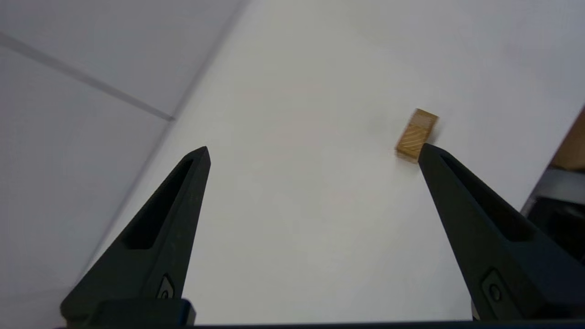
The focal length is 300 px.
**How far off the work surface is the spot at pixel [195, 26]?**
6.1 cm.

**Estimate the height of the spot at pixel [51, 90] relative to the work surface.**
20.1 cm.

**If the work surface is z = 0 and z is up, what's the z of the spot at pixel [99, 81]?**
15.4 cm.

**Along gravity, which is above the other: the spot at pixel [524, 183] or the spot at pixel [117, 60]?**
The spot at pixel [117, 60].

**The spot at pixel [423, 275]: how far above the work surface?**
0.0 cm.

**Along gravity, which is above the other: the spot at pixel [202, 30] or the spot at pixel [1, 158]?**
The spot at pixel [1, 158].

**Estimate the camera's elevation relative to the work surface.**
43.7 cm.

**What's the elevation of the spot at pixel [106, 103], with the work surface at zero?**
12.8 cm.

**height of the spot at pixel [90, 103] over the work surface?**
14.9 cm.

